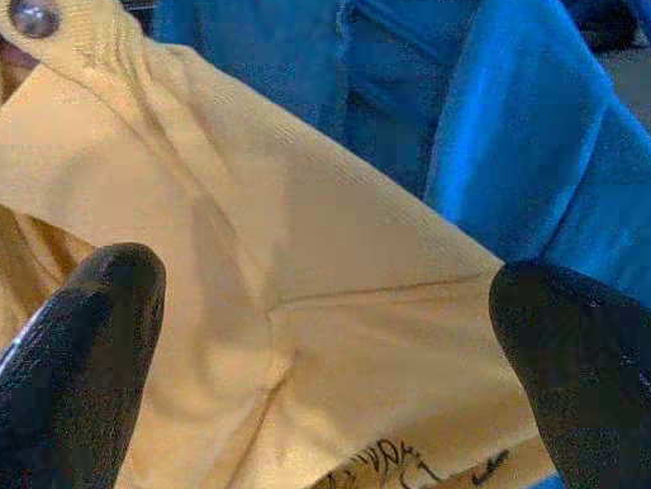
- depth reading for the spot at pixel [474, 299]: 124 millimetres
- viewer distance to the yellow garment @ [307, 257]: 157 millimetres
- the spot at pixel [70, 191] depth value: 146 millimetres
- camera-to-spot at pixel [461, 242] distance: 122 millimetres
